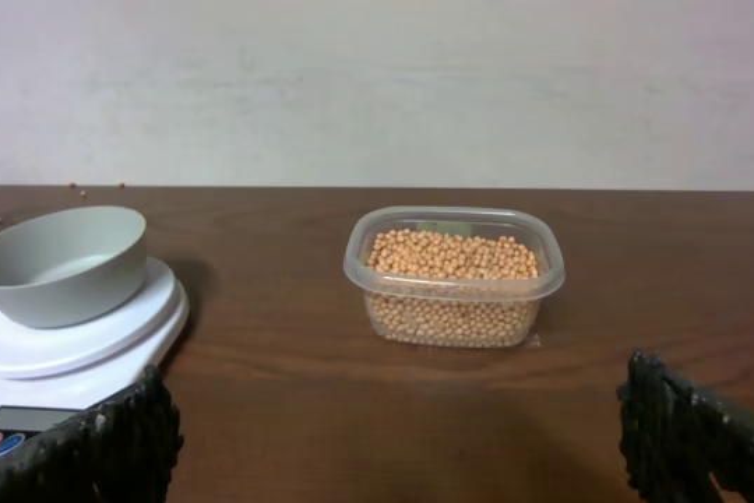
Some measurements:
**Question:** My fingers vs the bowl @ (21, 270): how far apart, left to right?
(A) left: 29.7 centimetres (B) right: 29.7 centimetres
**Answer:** A

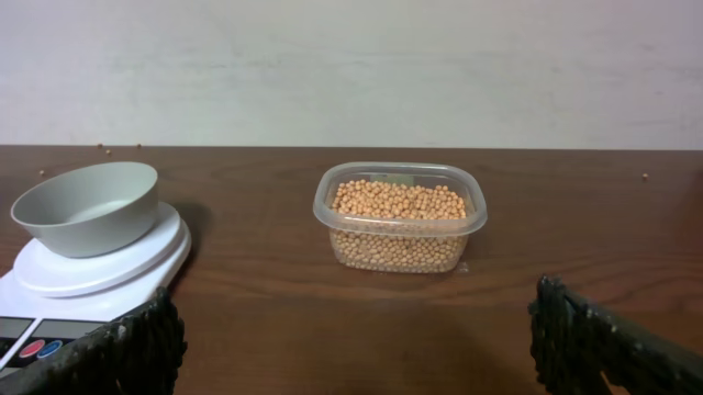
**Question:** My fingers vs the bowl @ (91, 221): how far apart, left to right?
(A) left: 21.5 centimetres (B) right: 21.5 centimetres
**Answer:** A

